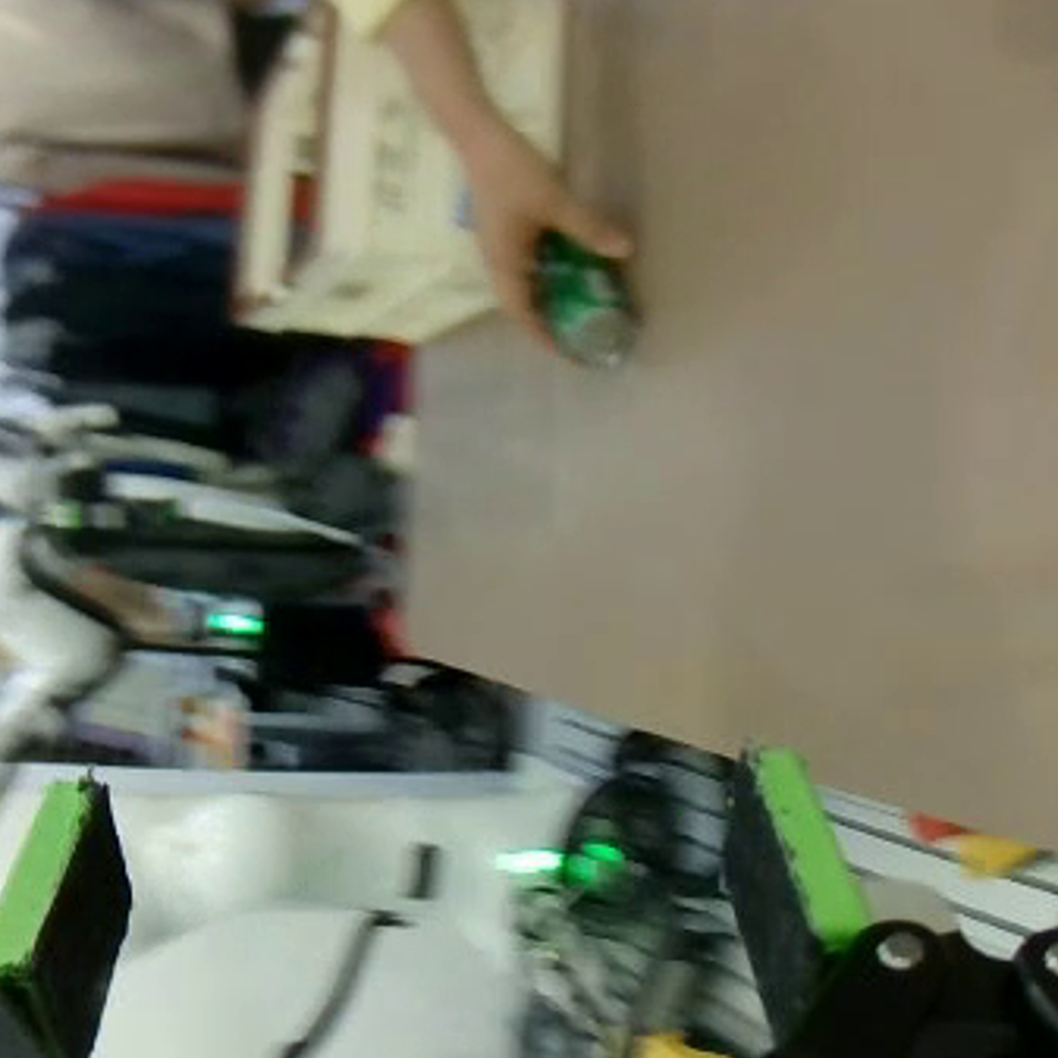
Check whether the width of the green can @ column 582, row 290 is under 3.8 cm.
no

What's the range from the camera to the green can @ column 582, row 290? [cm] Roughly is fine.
about 74 cm

